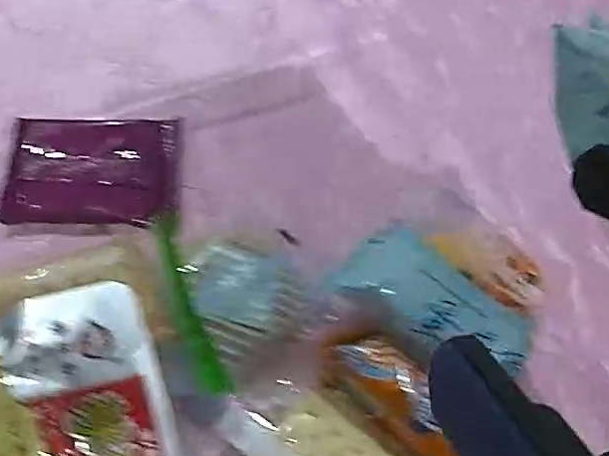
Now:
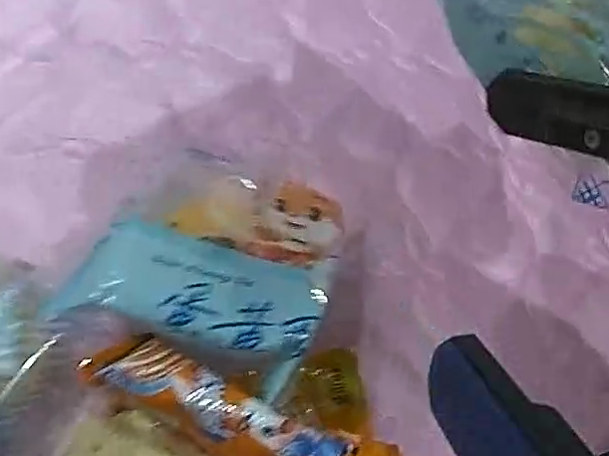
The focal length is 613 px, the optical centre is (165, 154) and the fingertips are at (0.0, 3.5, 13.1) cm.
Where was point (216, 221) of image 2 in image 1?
[467, 258]
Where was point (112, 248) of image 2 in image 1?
[384, 250]
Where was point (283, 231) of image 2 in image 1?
[511, 283]
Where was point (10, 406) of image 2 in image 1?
[250, 355]
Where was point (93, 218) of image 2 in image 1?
[356, 218]
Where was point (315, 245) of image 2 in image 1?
[530, 302]
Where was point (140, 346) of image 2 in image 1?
[371, 337]
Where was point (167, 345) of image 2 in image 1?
[395, 344]
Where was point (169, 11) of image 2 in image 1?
[436, 71]
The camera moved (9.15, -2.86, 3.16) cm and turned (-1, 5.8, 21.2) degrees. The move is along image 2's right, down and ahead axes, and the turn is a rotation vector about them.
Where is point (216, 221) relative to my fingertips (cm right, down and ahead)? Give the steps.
Same point in image 1: (467, 258)
Lens distortion: too large to triangulate
Depth by eye ≈ 21.7 cm
Right of the camera = (x - centre x) · depth / focal length = (216 - 165) · 21.7 / 613 = 1.8 cm
Down from the camera = (y - centre y) · depth / focal length = (221 - 154) · 21.7 / 613 = 2.4 cm
Offset = (right, down, depth) - fingertips = (1.8, 2.4, 21.7) - (0.0, 3.5, 13.1) = (1.8, -1.1, 8.6) cm
Is that point where the fingertips would close? no
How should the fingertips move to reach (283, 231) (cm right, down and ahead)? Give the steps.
Same point in image 1: (511, 283)
Lens distortion: too large to triangulate
Depth by eye ≈ 21.6 cm
Right of the camera = (x - centre x) · depth / focal length = (283 - 165) · 21.6 / 613 = 4.2 cm
Down from the camera = (y - centre y) · depth / focal length = (231 - 154) · 21.6 / 613 = 2.7 cm
Offset = (right, down, depth) - fingertips = (4.2, 2.7, 21.6) - (0.0, 3.5, 13.1) = (4.2, -0.8, 8.5) cm
Is that point where the fingertips would close? no
